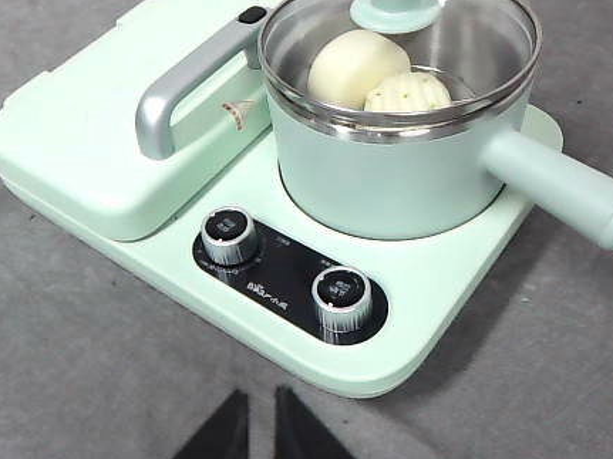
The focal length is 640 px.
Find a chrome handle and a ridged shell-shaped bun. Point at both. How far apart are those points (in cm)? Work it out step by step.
Chrome handle: at (181, 90), depth ≈ 40.6 cm
Ridged shell-shaped bun: at (407, 94), depth ≈ 37.0 cm
Offset in the image plane ≈ 13.5 cm
Depth offset = 40.6 − 37.0 = 3.6 cm
Total distance = √(offset in the image plane² + depth offset²) = √(13.5² + 3.6²) = 14.0 cm
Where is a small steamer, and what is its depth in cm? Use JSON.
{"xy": [404, 166], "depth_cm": 34.2}
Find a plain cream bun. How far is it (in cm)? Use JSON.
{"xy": [357, 67], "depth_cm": 38.9}
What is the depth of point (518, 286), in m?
0.425
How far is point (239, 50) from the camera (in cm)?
42.9
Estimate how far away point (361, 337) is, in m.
0.352
